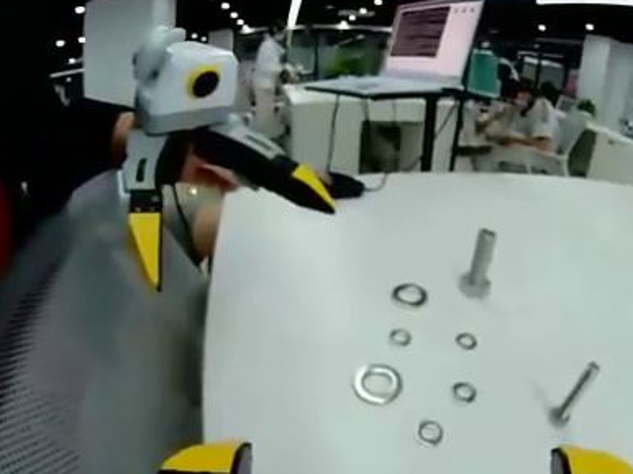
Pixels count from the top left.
lens-to-point column 551, row 307 distance (cm): 29.2
closer: point column 492, row 364 or point column 361, row 132: point column 492, row 364
point column 619, row 305 depth (from camera) (cm): 28.2
point column 174, row 399 distance to camera (cm): 22.8
point column 617, row 319 range from camera (cm): 26.4
distance between point column 551, row 307 and point column 492, row 364 (cm): 12.0
